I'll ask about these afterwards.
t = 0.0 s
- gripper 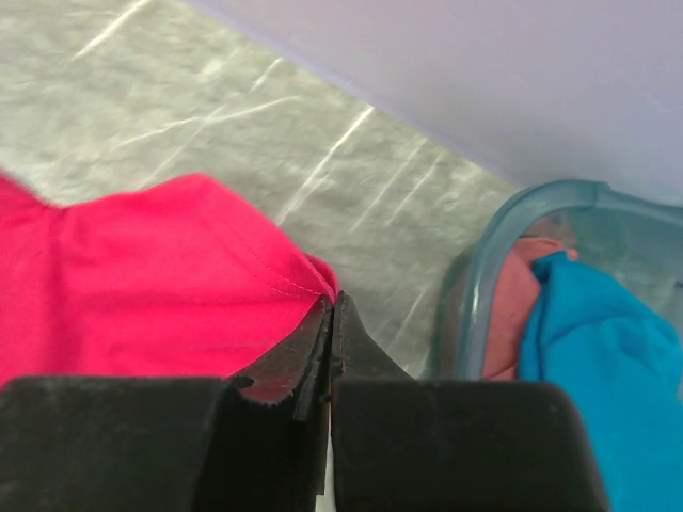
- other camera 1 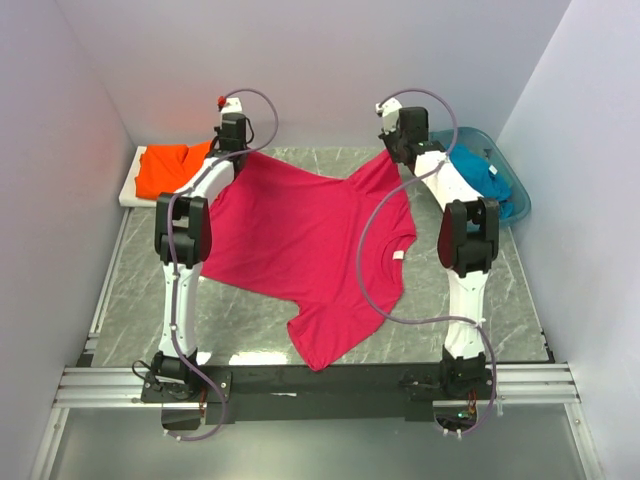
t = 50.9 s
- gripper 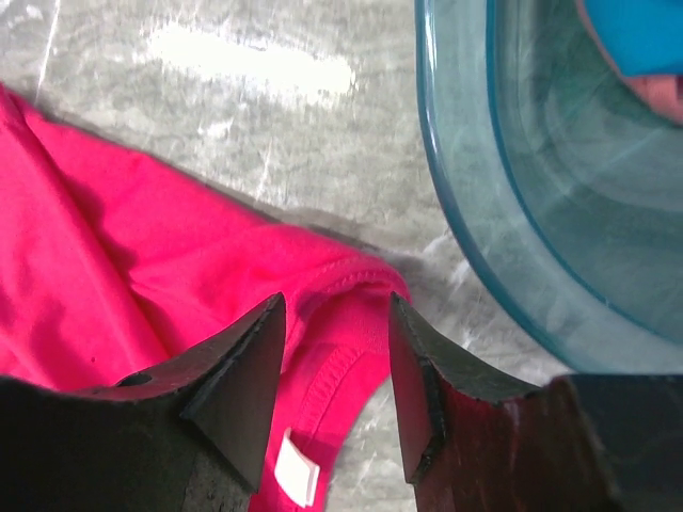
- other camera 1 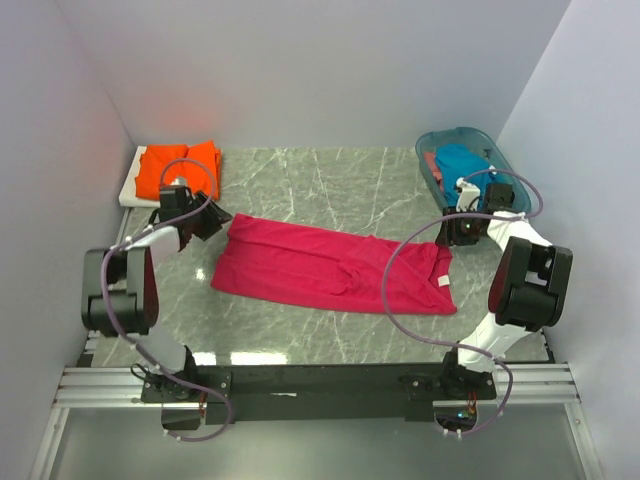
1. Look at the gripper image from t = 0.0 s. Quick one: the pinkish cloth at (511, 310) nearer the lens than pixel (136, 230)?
Nope
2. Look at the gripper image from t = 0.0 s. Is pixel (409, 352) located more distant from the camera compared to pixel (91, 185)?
Yep
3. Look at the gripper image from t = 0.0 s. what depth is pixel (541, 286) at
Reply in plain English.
The photo places pixel (541, 286) at a depth of 27.8 cm.
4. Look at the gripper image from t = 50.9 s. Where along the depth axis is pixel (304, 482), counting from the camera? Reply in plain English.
The distance from the camera to pixel (304, 482) is 19.6 cm.
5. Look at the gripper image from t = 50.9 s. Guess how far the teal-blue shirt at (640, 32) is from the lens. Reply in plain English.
The teal-blue shirt at (640, 32) sits 10.2 cm from the camera.
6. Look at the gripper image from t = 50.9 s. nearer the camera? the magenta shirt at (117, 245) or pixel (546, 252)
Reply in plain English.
Comparing the magenta shirt at (117, 245) with pixel (546, 252), the nearer to the camera is pixel (546, 252).
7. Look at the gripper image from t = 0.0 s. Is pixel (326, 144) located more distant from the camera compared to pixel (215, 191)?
Yep
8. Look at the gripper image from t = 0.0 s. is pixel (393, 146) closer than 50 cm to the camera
Yep
